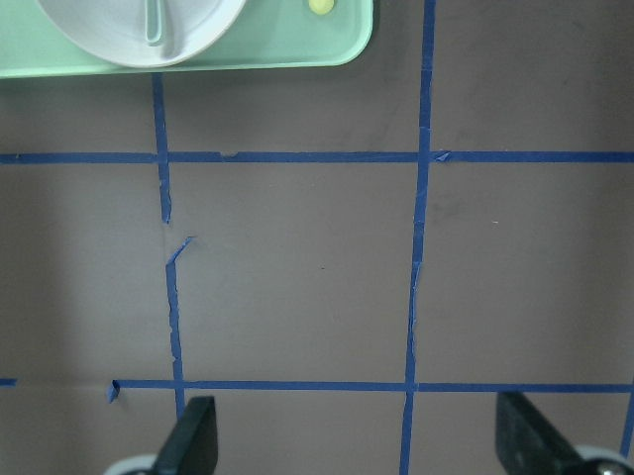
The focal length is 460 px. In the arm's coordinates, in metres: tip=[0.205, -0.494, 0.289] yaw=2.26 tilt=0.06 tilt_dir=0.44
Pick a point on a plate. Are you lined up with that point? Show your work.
Plate: pixel (99, 30)
Going straight down, the gripper lands at: (338, 248)
Gap right in the image ≈ -0.205 m
Gap up in the image ≈ 0.203 m
Image right, in the arm's axes = (cos(yaw), sin(yaw)) = (cos(2.26), sin(2.26)) = (-0.636, 0.772)
Image up, in the arm's axes = (-sin(yaw), cos(yaw)) = (-0.772, -0.636)
Move = gap right × image right + gap up × image up = -0.205 × (-0.636, 0.772) + 0.203 × (-0.772, -0.636) = (-0.026, -0.287) m
New position = tip + move = (0.205, -0.494) + (-0.026, -0.287) = (0.179, -0.781) m
Length of the move = √((-0.026)² + (-0.287)²) = 0.288 m
Lined up (within 0.02 m)? 0.288 ≥ 0.02, so no
